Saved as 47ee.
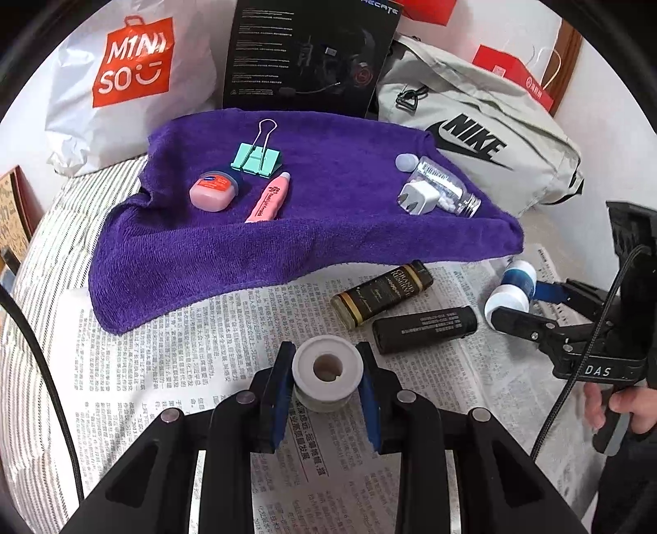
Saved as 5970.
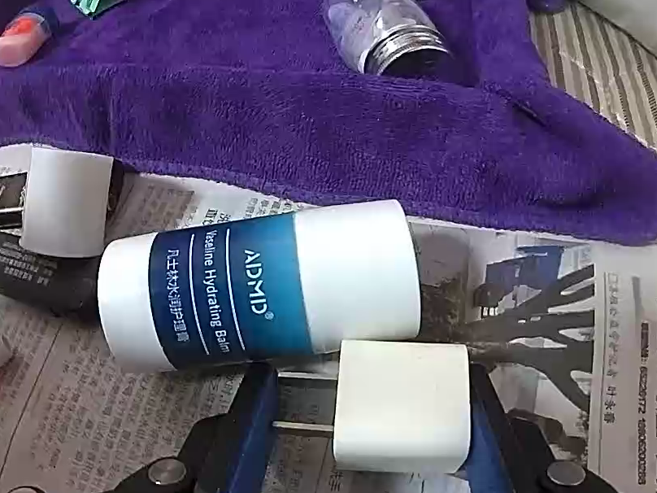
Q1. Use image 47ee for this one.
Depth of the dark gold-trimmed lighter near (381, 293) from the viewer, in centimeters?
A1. 15.2 centimeters

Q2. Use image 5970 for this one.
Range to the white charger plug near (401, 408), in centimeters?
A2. 9.9 centimeters

